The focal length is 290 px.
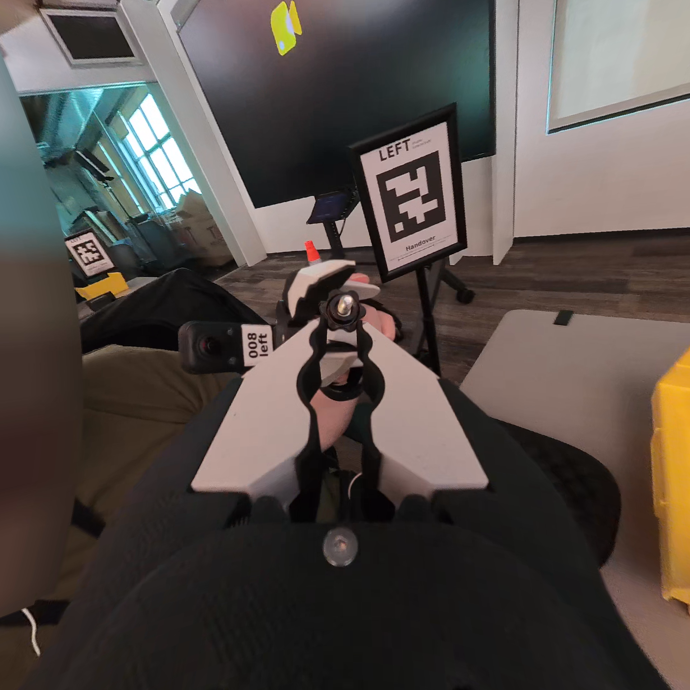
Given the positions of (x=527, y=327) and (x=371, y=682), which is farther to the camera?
(x=527, y=327)

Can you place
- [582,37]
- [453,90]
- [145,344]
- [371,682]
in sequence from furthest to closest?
1. [582,37]
2. [453,90]
3. [145,344]
4. [371,682]

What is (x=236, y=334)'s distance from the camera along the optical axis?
0.258m

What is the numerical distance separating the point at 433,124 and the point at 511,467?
73.2 centimetres

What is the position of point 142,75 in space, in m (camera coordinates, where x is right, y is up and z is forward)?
(-2.436, 3.250, 3.488)

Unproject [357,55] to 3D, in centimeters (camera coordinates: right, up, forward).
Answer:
(4.7, 112.5, 112.5)

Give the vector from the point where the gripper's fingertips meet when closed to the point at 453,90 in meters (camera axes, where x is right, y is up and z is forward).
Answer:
(0.375, 0.864, 0.845)

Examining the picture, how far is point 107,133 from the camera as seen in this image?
157.67 inches

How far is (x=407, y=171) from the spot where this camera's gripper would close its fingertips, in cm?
61.7

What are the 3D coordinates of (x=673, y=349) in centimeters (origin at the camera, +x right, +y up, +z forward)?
(43.6, -0.5, 38.5)

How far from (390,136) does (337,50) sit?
0.952 metres

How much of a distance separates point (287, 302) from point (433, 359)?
78.3cm

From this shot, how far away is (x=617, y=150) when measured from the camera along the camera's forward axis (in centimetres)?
183.7

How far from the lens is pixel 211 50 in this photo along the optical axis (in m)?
1.551

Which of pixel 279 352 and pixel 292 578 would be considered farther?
pixel 279 352

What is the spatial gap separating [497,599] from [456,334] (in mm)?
1804

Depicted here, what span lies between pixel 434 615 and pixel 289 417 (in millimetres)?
51

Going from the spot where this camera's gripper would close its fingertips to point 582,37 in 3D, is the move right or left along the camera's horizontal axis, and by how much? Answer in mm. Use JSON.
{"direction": "right", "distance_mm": 1400}

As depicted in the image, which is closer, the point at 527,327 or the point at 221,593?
the point at 221,593

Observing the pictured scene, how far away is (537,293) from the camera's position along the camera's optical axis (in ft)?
5.995

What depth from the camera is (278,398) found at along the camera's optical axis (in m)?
0.087

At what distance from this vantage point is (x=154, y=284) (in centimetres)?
50.0

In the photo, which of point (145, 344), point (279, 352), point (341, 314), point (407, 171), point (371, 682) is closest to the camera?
point (371, 682)

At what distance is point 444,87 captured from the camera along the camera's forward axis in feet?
3.306

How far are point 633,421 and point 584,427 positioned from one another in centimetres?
4.8

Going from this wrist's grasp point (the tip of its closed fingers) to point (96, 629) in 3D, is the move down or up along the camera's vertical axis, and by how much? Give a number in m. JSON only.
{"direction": "down", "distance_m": 0.056}

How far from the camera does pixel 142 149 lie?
4327mm
